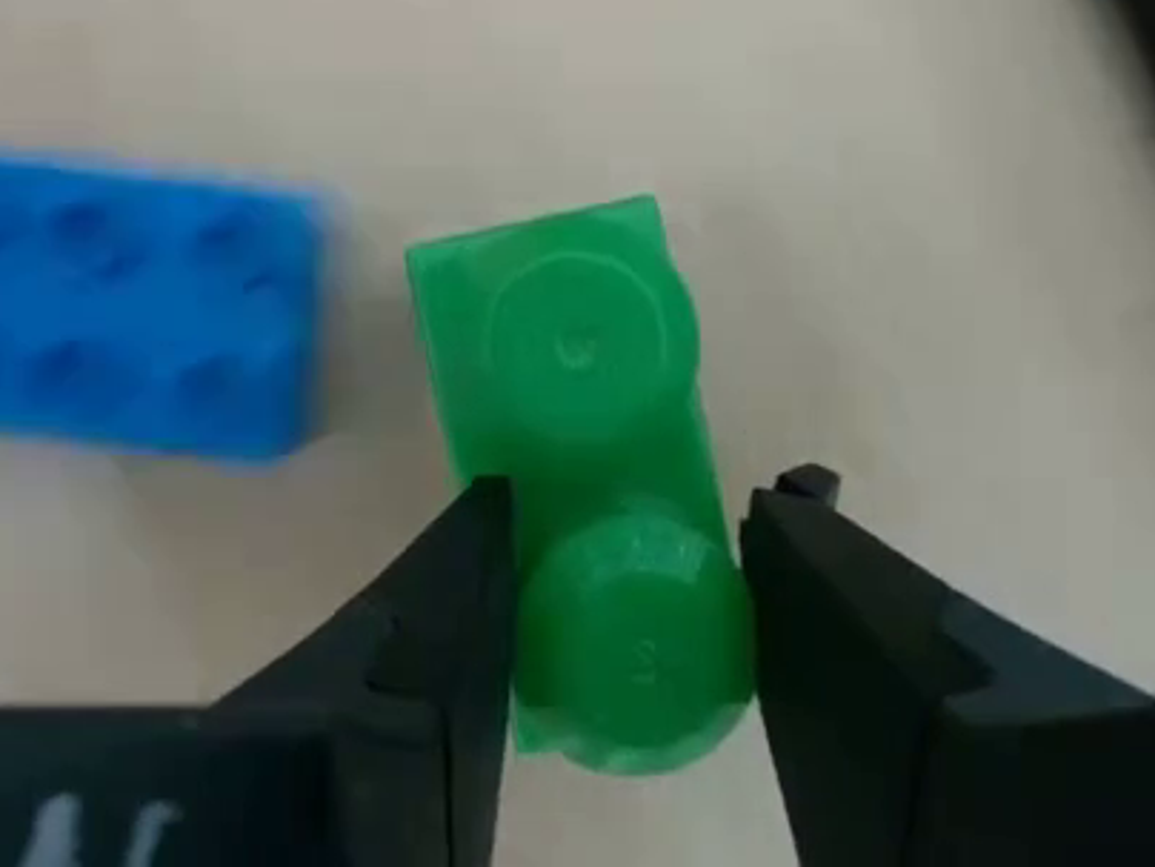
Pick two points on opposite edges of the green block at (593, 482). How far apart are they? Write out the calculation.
True size ≈ 5.5 cm
Opposite edges: (534, 222), (659, 771)
Apparent size = √((659 − 534)² + (771 − 222)²) = 563 px
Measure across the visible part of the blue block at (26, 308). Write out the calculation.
True size ≈ 2.9 cm
Opposite edges: (12, 431), (43, 161)
Apparent size = √((43 − 12)² + (431 − 161)²) = 272 px
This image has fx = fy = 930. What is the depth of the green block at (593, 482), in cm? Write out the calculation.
Distance = focal length × true size ÷ apparent size = 930 × 5.5 ÷ 563 = 9.1 cm
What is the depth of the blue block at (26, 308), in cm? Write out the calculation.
Distance = focal length × true size ÷ apparent size = 930 × 2.9 ÷ 272 = 9.9 cm
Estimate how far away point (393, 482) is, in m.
0.12
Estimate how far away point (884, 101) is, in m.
0.12
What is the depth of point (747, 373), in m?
0.12
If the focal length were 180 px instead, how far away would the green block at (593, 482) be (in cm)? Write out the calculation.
Distance = focal length × true size ÷ apparent size = 180 × 5.5 ÷ 563 = 1.8 cm
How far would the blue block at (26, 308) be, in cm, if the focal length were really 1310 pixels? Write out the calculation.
Distance = focal length × true size ÷ apparent size = 1310 × 2.9 ÷ 272 = 14.0 cm
